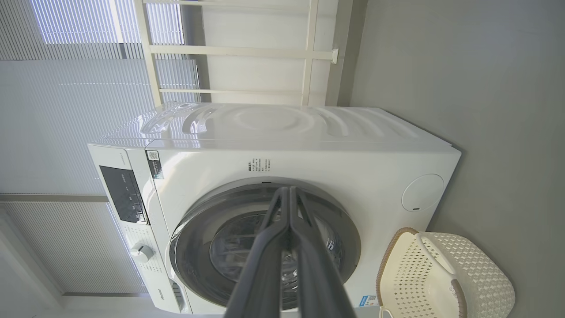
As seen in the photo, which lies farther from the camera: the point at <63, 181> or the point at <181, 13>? point at <63, 181>
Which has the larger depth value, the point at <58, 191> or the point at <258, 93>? point at <58, 191>
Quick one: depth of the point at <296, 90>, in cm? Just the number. 117.6
